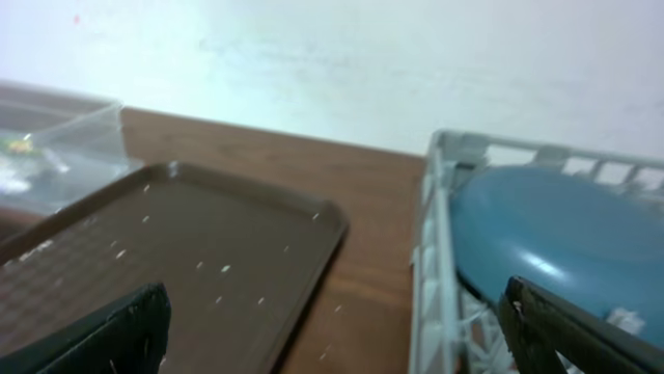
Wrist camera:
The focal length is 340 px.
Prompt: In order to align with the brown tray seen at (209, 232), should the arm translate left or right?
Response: Left, I think.

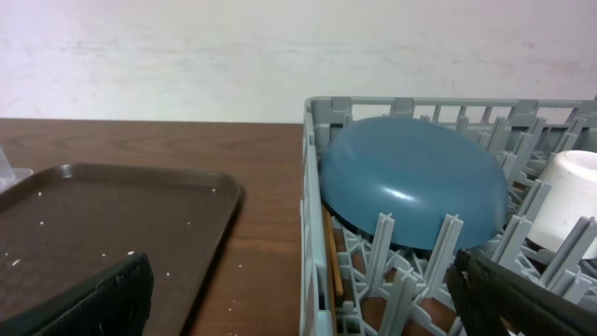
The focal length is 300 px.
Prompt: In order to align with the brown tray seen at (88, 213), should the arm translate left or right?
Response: Left, I think.

